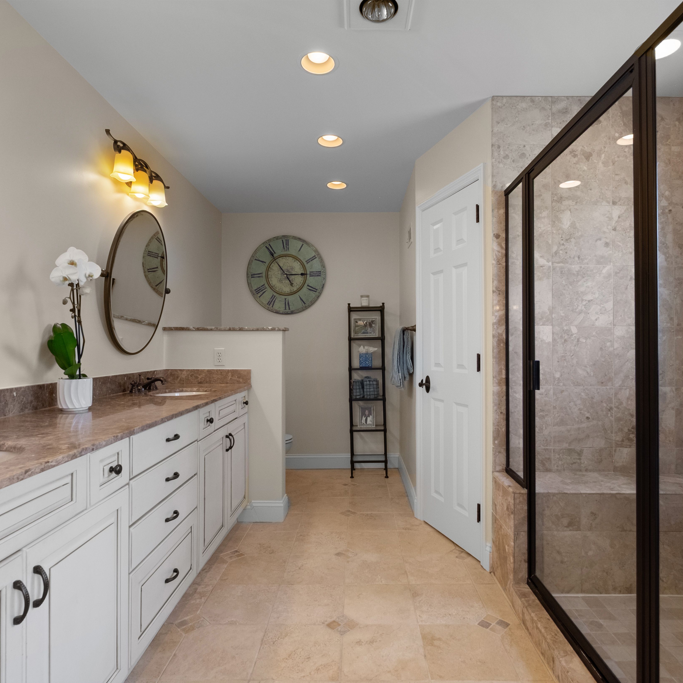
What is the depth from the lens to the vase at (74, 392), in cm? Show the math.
Edges: (57, 394), (92, 394)
Real size parallel to the image plane ≈ 14.5 cm
Size in the image = 92 − 57 = 35 px
Focal length ≈ 430 px
Distance from the camera = focal length × real size / size in the image = 430 × 14.5 / 35 = 178.1 cm
